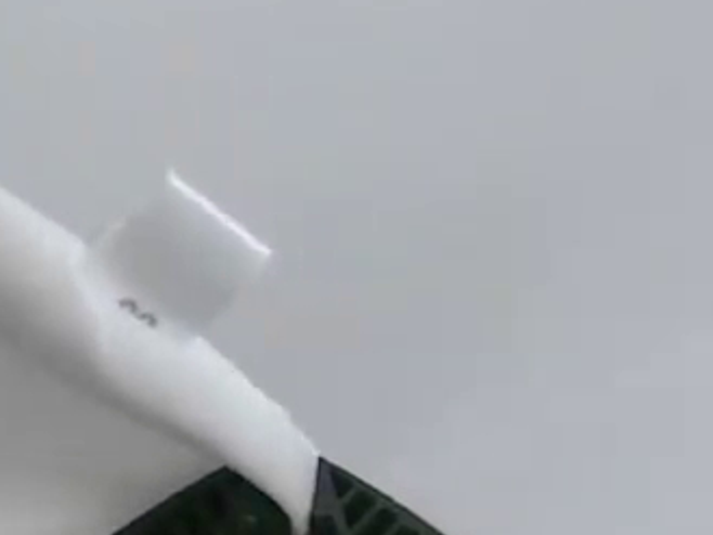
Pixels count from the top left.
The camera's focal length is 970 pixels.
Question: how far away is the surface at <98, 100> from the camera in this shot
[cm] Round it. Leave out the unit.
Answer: 41

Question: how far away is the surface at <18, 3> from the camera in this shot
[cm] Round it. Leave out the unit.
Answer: 42

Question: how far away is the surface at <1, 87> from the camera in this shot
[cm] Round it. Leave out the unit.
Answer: 42

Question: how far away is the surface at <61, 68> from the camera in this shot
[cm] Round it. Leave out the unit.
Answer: 42

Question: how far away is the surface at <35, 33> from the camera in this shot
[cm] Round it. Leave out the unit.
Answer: 42

